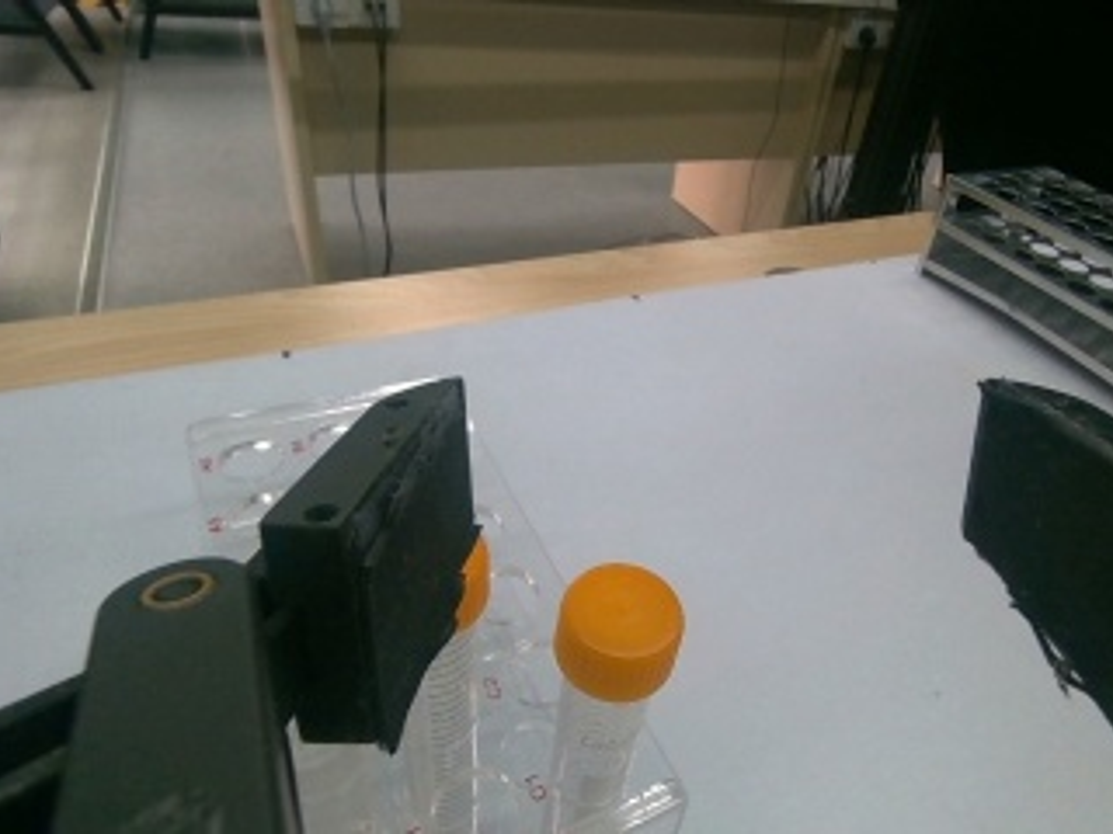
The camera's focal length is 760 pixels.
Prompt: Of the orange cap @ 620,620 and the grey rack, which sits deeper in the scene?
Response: grey rack

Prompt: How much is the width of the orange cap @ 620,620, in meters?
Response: 0.020

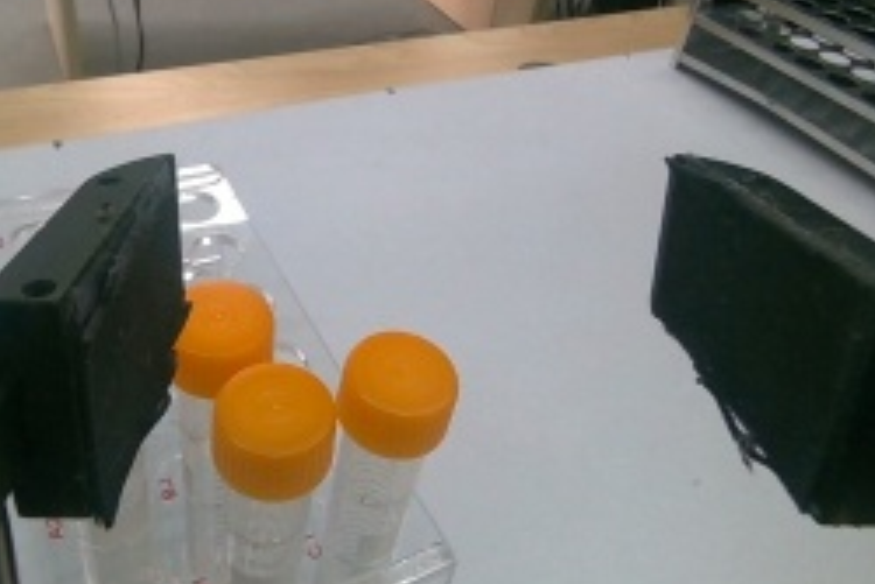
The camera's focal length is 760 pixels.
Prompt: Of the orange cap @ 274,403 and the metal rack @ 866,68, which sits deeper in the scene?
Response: metal rack

